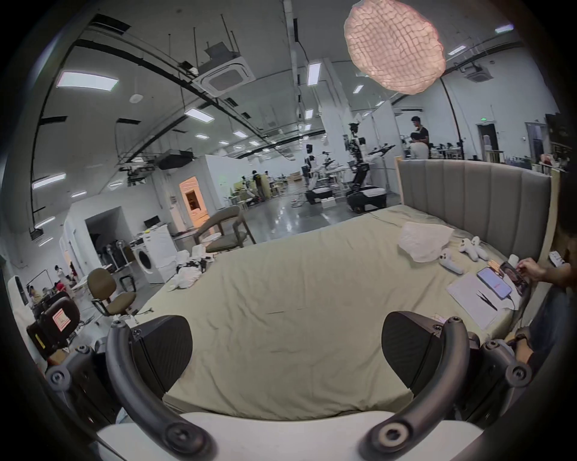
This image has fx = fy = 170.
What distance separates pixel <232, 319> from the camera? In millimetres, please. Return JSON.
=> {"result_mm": 591}
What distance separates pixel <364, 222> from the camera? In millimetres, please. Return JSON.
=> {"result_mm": 1094}
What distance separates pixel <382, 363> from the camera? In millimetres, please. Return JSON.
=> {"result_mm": 287}
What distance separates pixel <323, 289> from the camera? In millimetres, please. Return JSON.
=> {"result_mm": 630}
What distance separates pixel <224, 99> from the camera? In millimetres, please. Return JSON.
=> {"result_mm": 5443}
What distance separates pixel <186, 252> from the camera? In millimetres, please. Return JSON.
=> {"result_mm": 1250}
